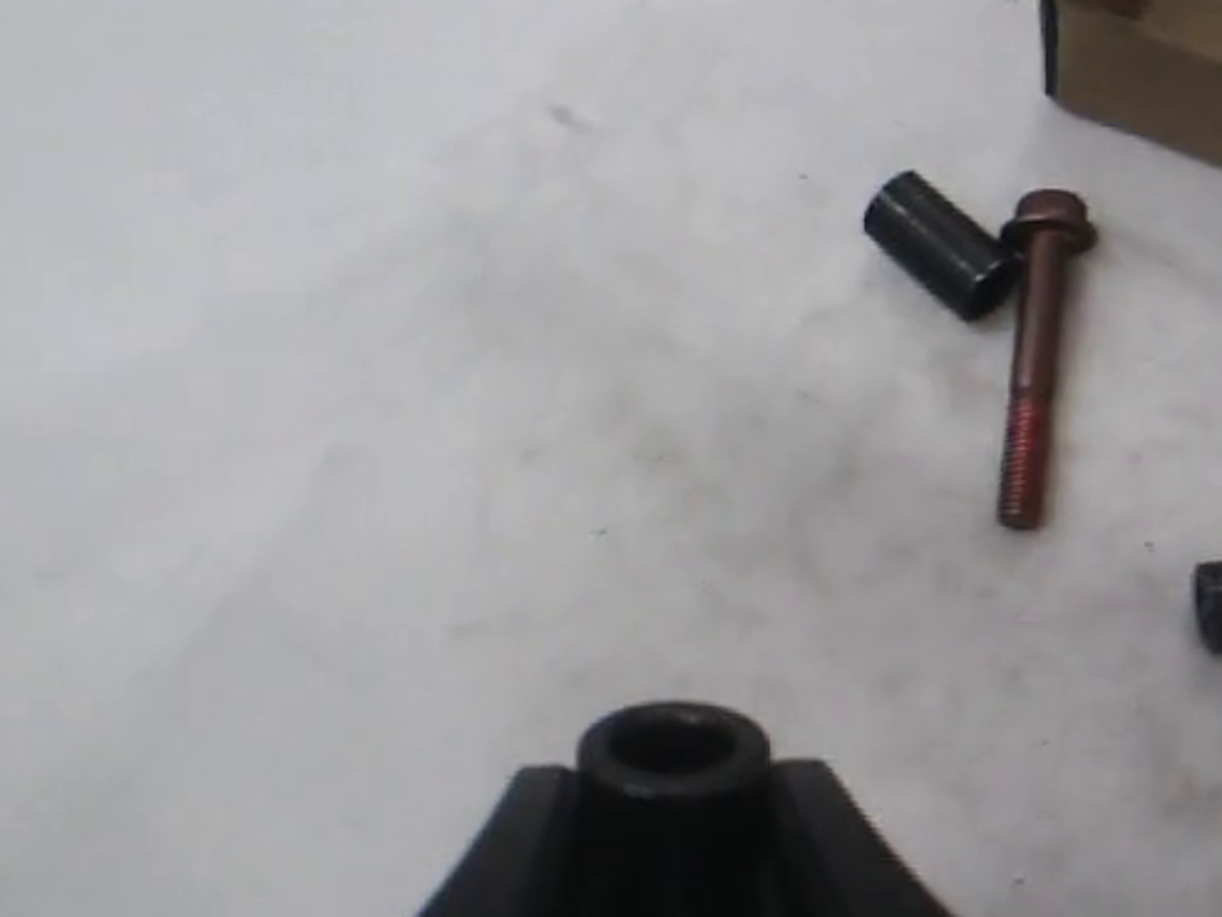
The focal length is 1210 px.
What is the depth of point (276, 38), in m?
0.367
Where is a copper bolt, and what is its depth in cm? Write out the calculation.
Position in the image: (1051, 227)
Edges: (998, 500), (1058, 190)
Apparent size = √((1058 - 998)² + (500 - 190)²) = 316 px
Real size ≈ 6.9 cm
Distance from the camera = focal length × real size / apparent size = 1210 × 6.9 / 316 = 26.4 cm
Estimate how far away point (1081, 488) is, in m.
0.260
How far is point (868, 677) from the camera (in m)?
0.260
